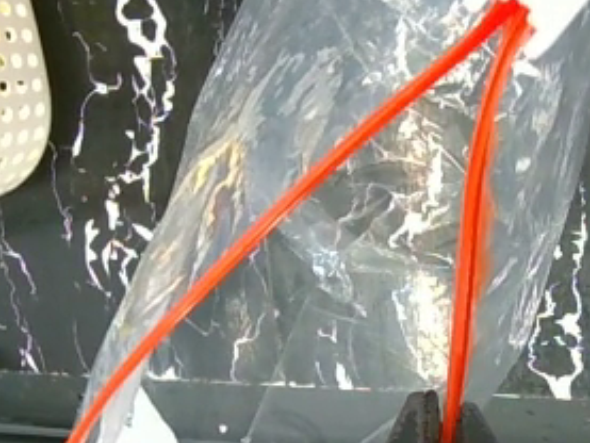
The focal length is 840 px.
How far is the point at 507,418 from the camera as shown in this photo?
36.9 cm

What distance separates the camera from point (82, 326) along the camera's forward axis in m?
0.468

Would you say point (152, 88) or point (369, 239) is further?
point (152, 88)

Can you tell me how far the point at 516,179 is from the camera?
336 mm

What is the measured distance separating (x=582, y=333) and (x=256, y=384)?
0.541 ft

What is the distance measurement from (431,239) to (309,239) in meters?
0.058

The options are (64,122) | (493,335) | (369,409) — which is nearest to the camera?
(493,335)

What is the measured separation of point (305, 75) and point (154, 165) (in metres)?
0.095

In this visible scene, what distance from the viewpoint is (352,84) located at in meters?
0.362

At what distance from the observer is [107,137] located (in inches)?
17.10

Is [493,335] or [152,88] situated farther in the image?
[152,88]

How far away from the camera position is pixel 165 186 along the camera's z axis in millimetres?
423

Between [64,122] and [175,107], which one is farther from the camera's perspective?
[64,122]

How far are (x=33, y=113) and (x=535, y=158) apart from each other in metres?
0.234

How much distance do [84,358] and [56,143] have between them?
114 millimetres

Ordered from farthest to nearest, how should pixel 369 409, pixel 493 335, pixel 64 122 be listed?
1. pixel 64 122
2. pixel 369 409
3. pixel 493 335

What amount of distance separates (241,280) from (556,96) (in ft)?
0.570

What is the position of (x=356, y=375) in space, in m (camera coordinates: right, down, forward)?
(0.029, 0.072, 0.387)

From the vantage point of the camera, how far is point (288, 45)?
37.6cm

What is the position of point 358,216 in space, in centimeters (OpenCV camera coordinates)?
(2.9, -0.2, 37.0)

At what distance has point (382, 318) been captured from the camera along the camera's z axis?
374mm

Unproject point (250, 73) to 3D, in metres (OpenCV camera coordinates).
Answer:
(-0.018, -0.065, 0.387)

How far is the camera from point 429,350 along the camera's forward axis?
1.208 ft
